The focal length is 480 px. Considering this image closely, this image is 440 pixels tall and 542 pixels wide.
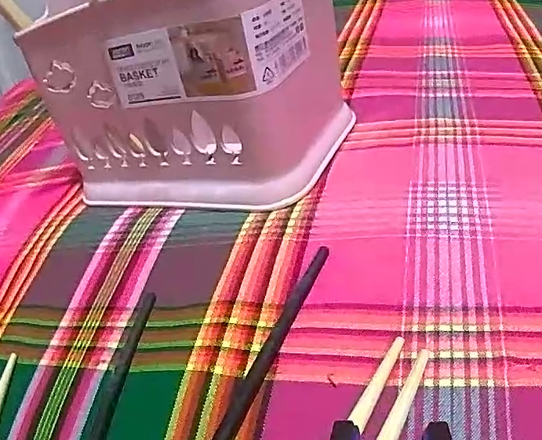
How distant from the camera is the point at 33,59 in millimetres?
216

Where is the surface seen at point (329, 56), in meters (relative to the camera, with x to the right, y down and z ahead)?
(0.026, -0.083, 0.232)

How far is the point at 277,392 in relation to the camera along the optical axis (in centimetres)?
13.9

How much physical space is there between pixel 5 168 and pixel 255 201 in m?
0.28

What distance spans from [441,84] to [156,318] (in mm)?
215

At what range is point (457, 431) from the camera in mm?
113

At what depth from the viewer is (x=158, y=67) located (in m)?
0.19

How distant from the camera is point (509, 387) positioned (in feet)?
0.39

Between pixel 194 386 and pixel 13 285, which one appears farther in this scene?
pixel 13 285

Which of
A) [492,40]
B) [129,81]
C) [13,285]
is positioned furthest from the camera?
[492,40]

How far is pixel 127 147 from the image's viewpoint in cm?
23.3

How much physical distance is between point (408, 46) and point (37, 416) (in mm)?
338

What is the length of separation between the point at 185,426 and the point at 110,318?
0.07 meters

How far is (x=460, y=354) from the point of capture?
13.2 centimetres

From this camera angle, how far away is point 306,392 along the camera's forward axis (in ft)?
0.45

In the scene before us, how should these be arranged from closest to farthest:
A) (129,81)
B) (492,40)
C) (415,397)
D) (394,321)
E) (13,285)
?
(415,397) → (394,321) → (129,81) → (13,285) → (492,40)

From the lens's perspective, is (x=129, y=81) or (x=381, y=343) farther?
(x=129, y=81)

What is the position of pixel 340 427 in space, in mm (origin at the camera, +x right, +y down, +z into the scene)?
(15, 49, 107)

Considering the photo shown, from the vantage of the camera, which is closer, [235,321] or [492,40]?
[235,321]

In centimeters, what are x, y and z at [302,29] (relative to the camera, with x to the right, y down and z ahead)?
(1.0, -8.3, 19.8)

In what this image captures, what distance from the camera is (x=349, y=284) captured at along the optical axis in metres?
0.17

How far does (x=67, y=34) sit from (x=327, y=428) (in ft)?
0.64

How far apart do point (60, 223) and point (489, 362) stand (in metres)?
0.23
